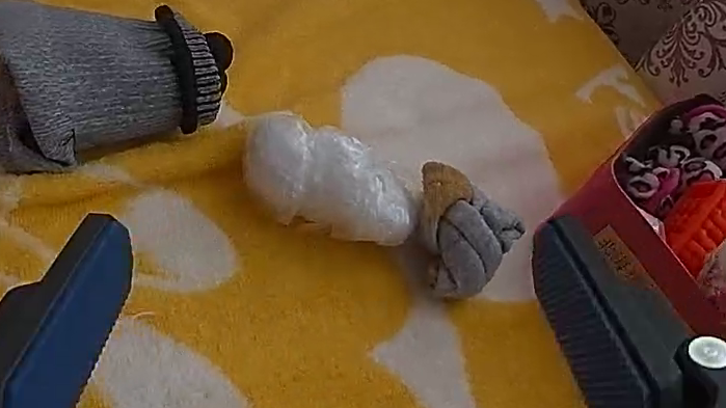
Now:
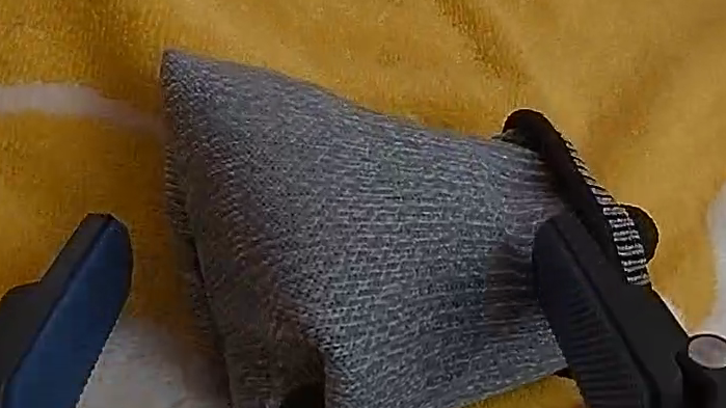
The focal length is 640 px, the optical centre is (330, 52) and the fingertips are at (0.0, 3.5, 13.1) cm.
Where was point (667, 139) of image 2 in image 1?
[303, 36]
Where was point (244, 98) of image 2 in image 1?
out of view
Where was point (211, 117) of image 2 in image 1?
out of view
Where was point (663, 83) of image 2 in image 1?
[300, 3]
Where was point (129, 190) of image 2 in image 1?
out of view
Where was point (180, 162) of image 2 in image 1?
out of view
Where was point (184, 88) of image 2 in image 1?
out of view
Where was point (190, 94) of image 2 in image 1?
out of view
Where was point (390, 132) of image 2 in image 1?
[71, 15]
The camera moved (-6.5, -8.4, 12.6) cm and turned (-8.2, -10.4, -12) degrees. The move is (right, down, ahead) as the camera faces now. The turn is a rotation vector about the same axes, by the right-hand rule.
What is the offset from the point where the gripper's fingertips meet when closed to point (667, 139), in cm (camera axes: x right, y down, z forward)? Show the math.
In image 1: (303, 36)
Lens distortion: too large to triangulate
Depth by eye: about 19.5 cm
Right of the camera: about 11.5 cm
Down from the camera: about 3.0 cm
From the fingertips = (right, down, depth) - fingertips = (11.5, 3.0, 19.5) - (0.0, 3.5, 13.1) = (11.5, -0.5, 6.4) cm
If I closed now, would that point be between the fingertips? no
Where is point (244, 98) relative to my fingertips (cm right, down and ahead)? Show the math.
In image 1: out of view, so can't triangulate
Depth by eye: about 11.7 cm
Right of the camera = (x - centre x) * depth / focal length = (244 - 330) * 11.7 / 640 = -1.6 cm
Down from the camera = (y - centre y) * depth / focal length = (98 - 52) * 11.7 / 640 = 0.8 cm
From the fingertips = (right, down, depth) - fingertips = (-1.6, 0.8, 11.7) - (0.0, 3.5, 13.1) = (-1.6, -2.7, -1.4) cm
If I closed now, would that point be between the fingertips? no
